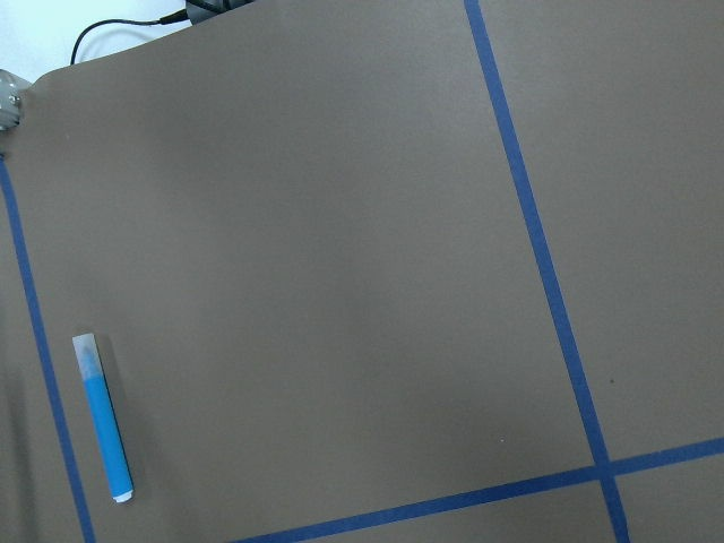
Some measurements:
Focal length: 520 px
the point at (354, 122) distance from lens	0.39 metres.
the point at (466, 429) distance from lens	0.37 metres.
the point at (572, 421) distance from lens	0.36 metres.
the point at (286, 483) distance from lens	0.39 metres.
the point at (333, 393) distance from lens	0.39 metres.
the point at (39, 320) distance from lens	0.43 metres.
